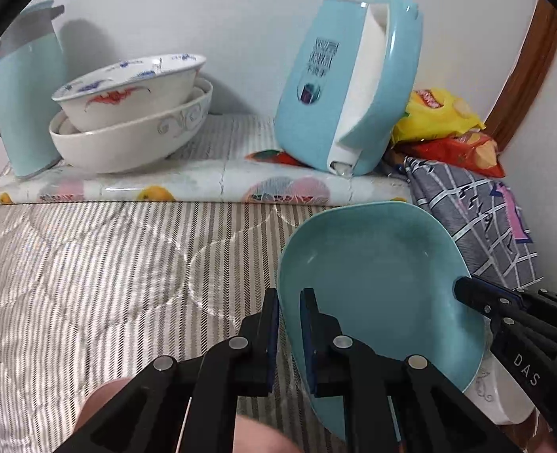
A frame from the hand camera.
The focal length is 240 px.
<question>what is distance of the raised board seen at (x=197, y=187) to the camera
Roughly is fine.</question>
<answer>21cm</answer>
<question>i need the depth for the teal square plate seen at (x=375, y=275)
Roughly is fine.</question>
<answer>16cm</answer>
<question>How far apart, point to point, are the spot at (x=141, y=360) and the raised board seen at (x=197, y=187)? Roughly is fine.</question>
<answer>15cm</answer>
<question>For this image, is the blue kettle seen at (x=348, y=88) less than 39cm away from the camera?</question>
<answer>yes</answer>
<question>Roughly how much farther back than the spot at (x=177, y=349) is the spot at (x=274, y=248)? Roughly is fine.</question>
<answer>7cm</answer>
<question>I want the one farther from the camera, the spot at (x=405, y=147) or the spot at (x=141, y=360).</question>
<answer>the spot at (x=405, y=147)</answer>
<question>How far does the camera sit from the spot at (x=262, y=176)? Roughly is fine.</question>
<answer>22cm</answer>
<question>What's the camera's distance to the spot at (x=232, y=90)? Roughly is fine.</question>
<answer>32cm</answer>
